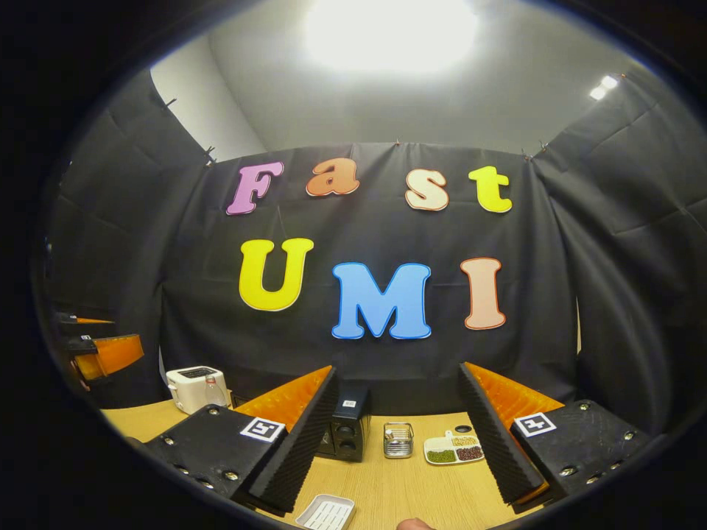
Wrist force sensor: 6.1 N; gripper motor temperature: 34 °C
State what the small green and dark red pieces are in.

They are in a white divided dish.

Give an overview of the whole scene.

A two-jaw gripper with orange and black fingers reaches over a light wooden table, seen through a fisheye lens. On the table are a white toaster, a black appliance with knobs, a small metallic-looking container, a divided dish of small beans or grains and a white tray. Black cloth hangs behind them, with colourful letters spelling "Fast UMI".

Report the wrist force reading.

6.1 N

What is the Euclidean distance between the oven at <347, 430> and the surface at <437, 93>? I need it in centimeters.

248.6

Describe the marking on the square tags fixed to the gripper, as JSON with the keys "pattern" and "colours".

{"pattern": "blocky square fiducial marker", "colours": ["black", "white"]}

